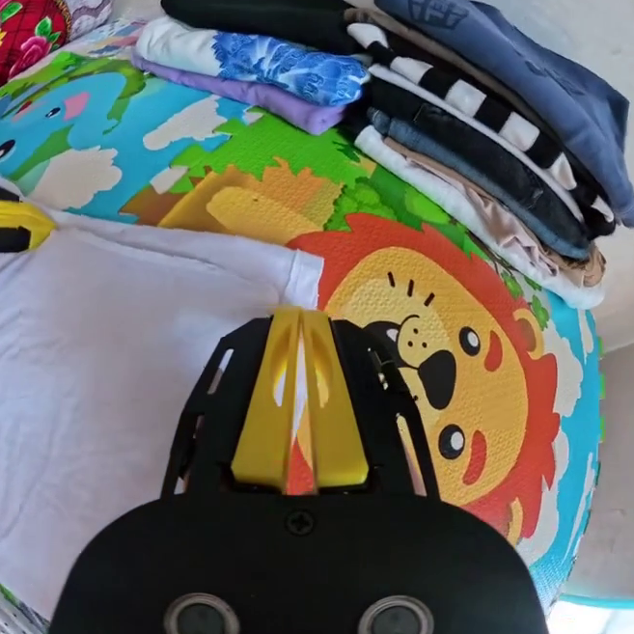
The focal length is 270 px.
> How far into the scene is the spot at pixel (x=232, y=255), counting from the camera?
Somewhere near 25.3 centimeters.
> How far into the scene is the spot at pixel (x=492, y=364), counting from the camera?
Somewhere near 34.3 centimeters.
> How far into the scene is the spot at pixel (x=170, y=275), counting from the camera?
Somewhere near 22.5 centimeters.
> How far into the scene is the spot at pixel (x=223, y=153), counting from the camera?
Somewhere near 35.3 centimeters.
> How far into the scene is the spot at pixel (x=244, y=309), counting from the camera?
Somewhere near 23.8 centimeters.
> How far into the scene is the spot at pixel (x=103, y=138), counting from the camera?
Somewhere near 30.7 centimeters.
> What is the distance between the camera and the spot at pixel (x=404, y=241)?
Somewhere near 38.0 centimeters.
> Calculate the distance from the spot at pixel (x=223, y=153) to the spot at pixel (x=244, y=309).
Just about 27.7 centimeters.
